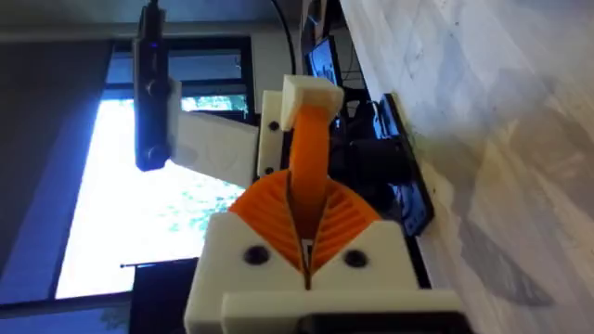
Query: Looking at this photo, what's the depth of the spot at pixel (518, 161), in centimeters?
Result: Roughly 25.5 centimeters.
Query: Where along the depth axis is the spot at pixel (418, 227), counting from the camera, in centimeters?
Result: Roughly 41.5 centimeters.
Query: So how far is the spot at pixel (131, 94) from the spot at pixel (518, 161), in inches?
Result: Roughly 128.4 inches.
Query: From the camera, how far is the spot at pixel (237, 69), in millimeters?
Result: Roughly 3412 millimeters.
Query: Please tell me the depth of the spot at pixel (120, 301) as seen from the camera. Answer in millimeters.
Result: Roughly 2253 millimeters.
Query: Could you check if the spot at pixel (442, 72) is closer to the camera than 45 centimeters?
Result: Yes.
